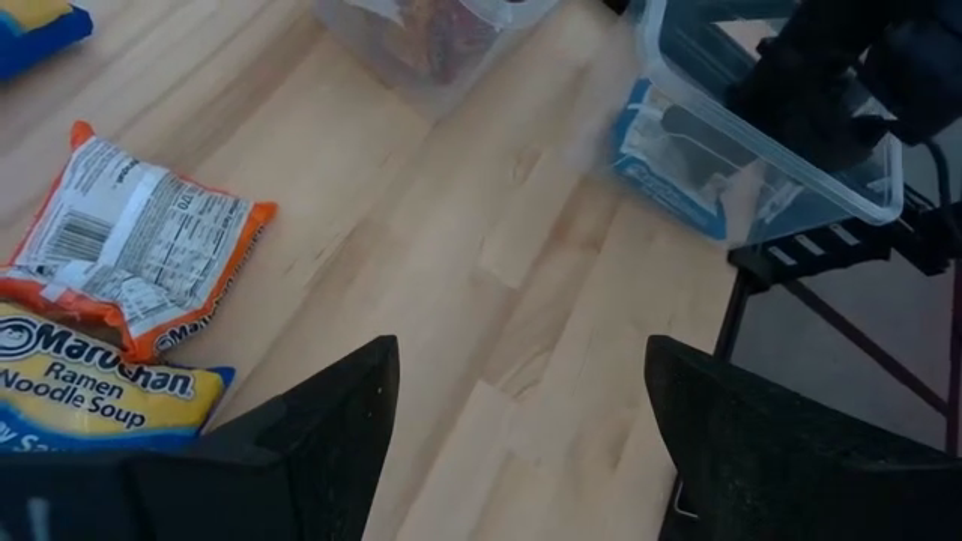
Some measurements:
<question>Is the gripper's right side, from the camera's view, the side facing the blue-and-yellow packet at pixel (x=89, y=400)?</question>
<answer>No.</answer>
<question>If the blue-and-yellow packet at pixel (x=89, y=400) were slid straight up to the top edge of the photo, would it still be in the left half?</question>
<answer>Yes.</answer>
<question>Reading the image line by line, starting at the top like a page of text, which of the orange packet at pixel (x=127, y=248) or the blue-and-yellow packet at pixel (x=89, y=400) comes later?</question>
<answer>The blue-and-yellow packet.</answer>
